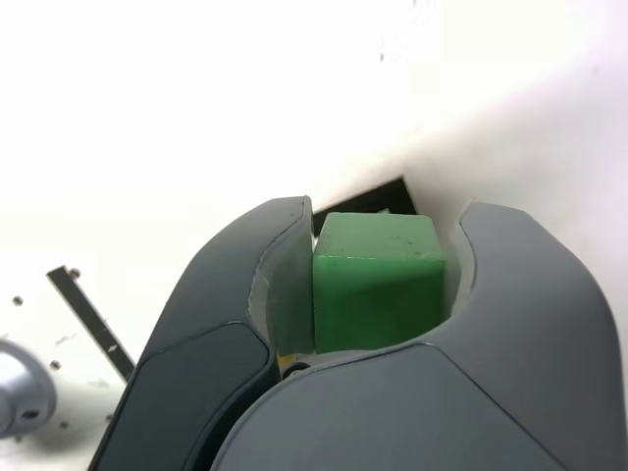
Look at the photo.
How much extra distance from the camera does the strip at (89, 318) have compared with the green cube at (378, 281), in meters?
0.212
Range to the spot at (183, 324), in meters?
0.075
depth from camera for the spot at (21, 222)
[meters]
0.295
